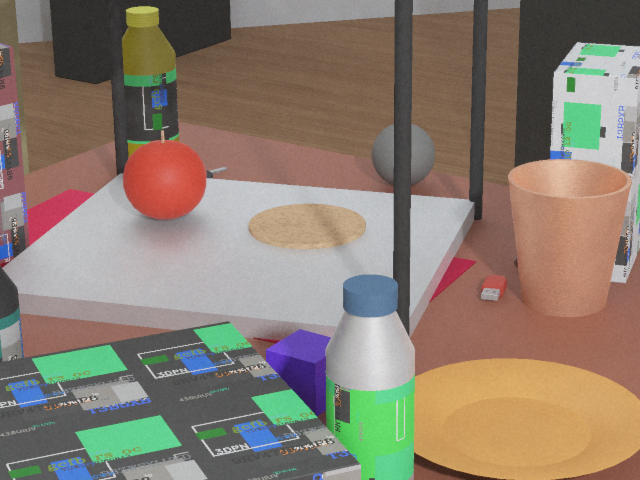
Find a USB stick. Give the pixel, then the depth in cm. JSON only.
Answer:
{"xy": [493, 287], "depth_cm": 116.0}

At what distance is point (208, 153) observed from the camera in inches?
58.93

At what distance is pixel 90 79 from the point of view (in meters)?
4.01

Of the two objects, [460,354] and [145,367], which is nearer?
[145,367]

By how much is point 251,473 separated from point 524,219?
369 millimetres

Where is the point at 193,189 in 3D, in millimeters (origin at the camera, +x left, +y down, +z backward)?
(102, -41, -1257)

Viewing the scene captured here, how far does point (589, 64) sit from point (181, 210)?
1.129 ft

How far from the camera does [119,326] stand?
1.12 m

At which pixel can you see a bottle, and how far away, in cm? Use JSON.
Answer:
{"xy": [148, 80], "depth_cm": 145.5}

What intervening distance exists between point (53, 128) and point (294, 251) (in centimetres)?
253.0

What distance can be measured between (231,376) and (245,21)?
373.1cm

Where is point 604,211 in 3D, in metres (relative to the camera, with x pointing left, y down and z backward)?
(-0.198, -0.020, -1.091)

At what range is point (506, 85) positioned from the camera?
12.990 ft

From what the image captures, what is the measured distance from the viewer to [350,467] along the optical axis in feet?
2.71

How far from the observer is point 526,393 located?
100.1cm

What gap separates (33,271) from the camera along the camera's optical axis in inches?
46.38

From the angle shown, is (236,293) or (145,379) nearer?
(145,379)

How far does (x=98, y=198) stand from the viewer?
1.33m

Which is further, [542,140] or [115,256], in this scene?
[542,140]
